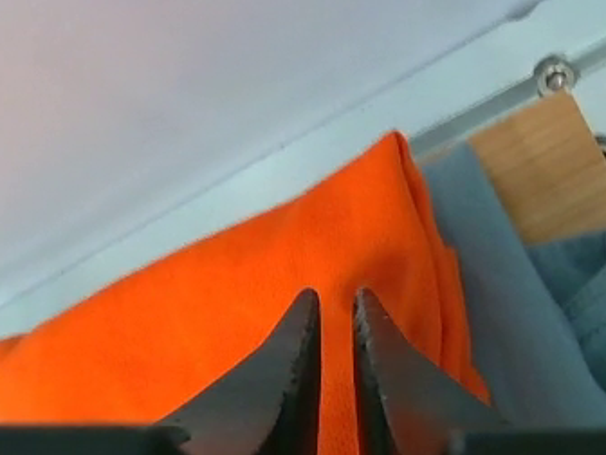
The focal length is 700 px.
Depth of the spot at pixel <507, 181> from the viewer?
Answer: 18.7 centimetres.
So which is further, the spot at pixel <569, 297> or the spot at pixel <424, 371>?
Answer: The spot at pixel <569, 297>.
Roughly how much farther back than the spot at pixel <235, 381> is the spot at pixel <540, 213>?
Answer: 8.2 centimetres.
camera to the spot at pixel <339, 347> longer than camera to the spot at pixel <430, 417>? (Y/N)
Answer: Y.
